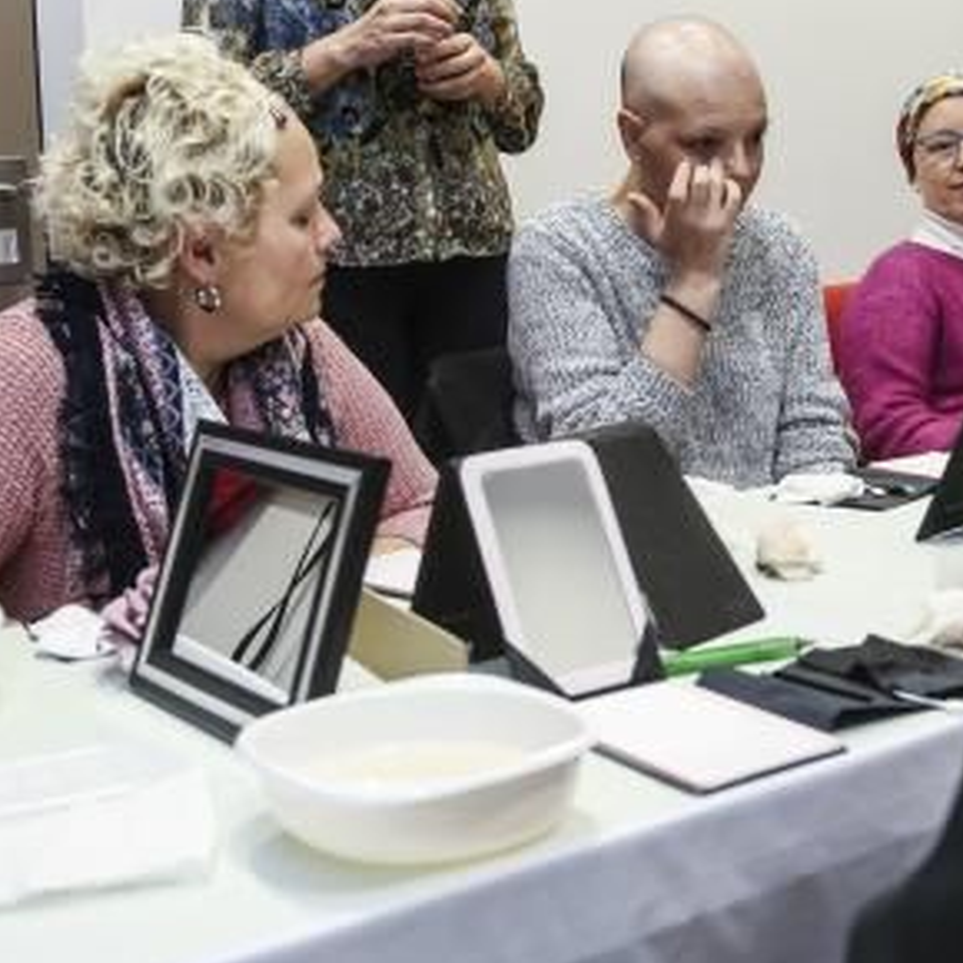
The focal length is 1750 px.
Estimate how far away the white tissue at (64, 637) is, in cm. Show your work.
Endpoints: (28, 633), (106, 633)
Real size ~ 6.1 cm
Size in pixels = 106 - 28 = 78 px
Depth = focal length * real size / size in pixels = 1750 * 6.1 / 78 = 136.9 cm
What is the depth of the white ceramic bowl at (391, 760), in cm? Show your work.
Endpoints: (264, 802), (590, 749)
Real size ~ 18.2 cm
Size in pixels = sqrt((590 - 264)**2 + (802 - 749)**2) = 330 px
Depth = focal length * real size / size in pixels = 1750 * 18.2 / 330 = 96.5 cm
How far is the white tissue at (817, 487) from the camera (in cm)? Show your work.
Endpoints: (774, 491), (862, 489)
Real size ~ 9.9 cm
Size in pixels = sqrt((862 - 774)**2 + (491 - 489)**2) = 88 px
Depth = focal length * real size / size in pixels = 1750 * 9.9 / 88 = 196.9 cm
